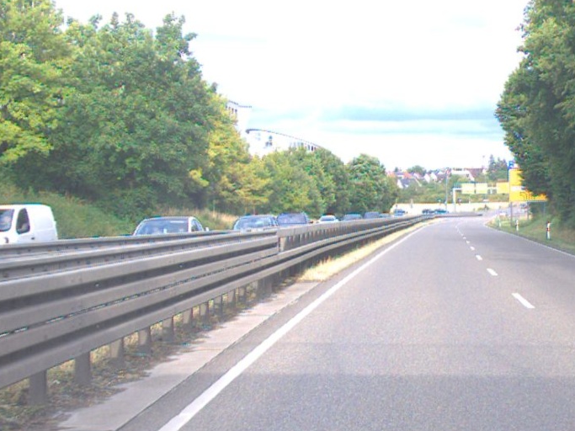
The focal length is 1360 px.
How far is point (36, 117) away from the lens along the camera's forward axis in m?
75.7

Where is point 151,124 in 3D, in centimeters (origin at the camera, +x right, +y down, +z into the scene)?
(-719, -465, 7392)

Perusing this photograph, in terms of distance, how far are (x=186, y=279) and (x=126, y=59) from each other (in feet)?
204

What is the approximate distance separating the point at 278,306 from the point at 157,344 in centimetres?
699

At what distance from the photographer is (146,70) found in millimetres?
75791

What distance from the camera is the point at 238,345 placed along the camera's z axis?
15.8 m

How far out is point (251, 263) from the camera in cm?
2086

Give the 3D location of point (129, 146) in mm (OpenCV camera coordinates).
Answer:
(-8317, -3465, 73681)

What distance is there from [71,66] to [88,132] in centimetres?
440

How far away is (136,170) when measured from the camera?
77173 millimetres

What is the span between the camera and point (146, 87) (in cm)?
7643

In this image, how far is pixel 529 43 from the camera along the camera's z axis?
7232 cm

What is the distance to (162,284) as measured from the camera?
13.7 metres

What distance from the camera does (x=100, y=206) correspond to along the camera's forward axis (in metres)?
76.5

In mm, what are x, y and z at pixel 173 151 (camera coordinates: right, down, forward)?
(-6116, -3270, 74786)
